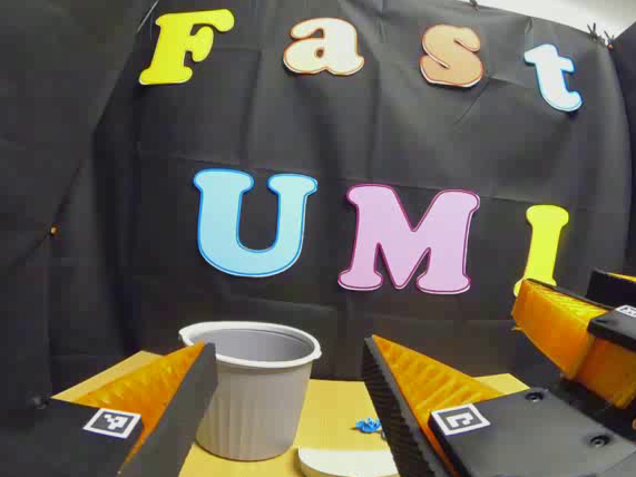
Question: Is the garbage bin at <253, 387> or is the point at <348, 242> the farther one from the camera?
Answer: The point at <348, 242>.

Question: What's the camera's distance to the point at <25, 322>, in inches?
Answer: 26 inches.

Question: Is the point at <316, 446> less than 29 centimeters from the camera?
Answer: Nope.

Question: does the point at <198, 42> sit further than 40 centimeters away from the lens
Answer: Yep.

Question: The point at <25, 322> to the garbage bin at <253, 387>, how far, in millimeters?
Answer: 663 millimeters.

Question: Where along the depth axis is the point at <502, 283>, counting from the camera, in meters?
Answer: 0.93 meters.

